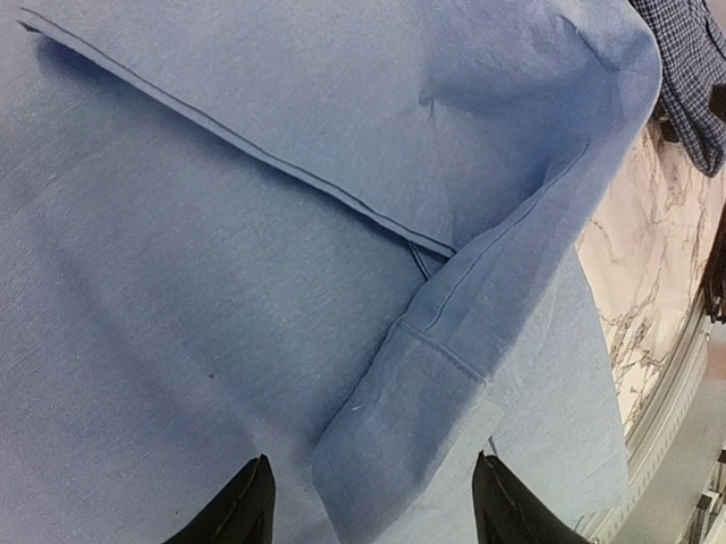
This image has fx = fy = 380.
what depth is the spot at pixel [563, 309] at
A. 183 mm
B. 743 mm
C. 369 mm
A
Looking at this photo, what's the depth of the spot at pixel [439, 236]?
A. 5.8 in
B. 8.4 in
A
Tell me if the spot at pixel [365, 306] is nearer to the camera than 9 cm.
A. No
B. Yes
A
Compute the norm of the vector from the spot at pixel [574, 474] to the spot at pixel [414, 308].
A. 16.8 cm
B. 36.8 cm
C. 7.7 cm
A
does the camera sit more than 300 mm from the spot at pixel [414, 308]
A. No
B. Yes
A
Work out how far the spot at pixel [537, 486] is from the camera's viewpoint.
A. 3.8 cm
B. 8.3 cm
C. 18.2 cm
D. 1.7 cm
C
